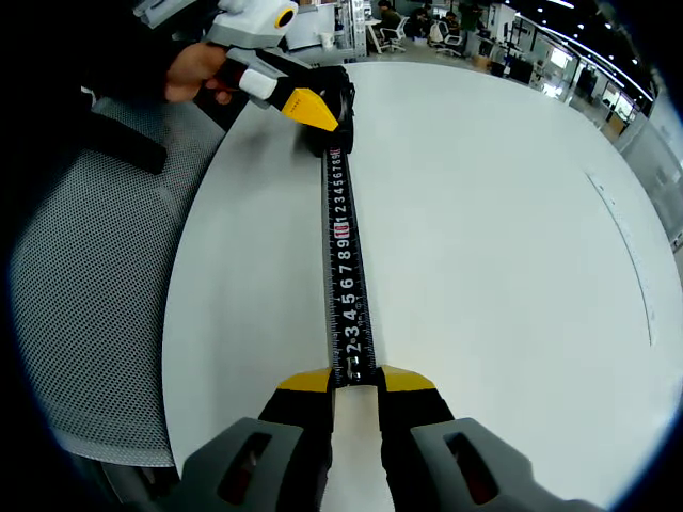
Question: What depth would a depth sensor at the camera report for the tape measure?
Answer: ~124 mm.

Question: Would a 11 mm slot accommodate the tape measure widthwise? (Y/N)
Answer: N.

